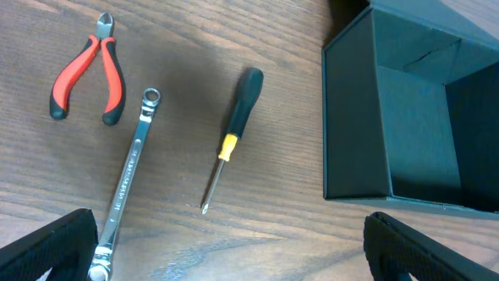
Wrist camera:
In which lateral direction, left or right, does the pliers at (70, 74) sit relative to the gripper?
Confirmed: left.
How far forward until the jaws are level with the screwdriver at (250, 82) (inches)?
Close to 7.6 in.
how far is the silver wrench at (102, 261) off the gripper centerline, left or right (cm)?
9.6 cm to the left.
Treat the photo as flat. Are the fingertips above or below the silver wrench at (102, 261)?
In the photo, the fingertips are above the silver wrench at (102, 261).
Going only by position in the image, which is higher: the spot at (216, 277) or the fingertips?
The fingertips are higher in the image.
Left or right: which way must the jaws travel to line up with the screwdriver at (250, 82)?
Looks like right.
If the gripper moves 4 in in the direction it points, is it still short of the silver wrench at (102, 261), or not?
no
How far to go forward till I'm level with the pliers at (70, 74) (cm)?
15.6 cm more.
